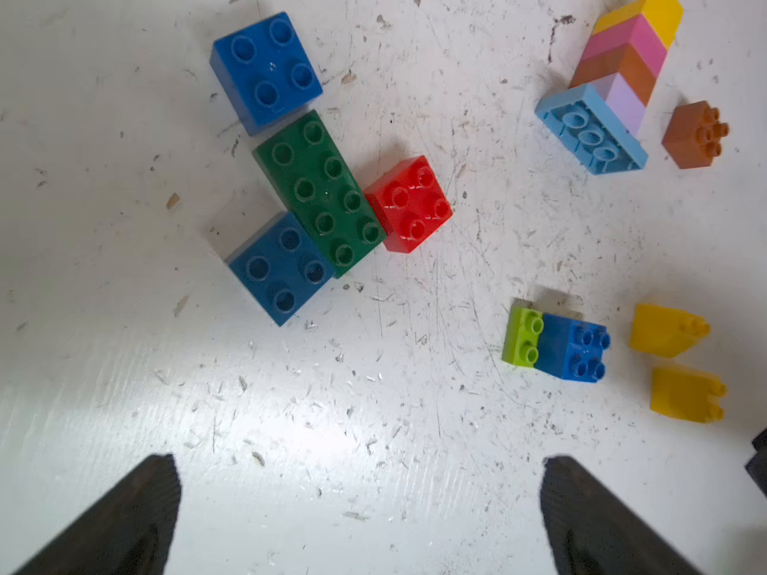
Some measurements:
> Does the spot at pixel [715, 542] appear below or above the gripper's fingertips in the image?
below
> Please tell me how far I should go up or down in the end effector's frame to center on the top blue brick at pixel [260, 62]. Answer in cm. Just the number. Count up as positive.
+8.0
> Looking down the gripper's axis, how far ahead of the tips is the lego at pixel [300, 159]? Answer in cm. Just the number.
10.4
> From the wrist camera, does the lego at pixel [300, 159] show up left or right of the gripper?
left
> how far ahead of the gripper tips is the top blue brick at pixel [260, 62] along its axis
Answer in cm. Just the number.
10.3
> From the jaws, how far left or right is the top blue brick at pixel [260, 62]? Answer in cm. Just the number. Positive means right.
-3.7
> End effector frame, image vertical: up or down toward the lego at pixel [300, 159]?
up
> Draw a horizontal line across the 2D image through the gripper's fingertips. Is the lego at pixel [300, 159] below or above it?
above
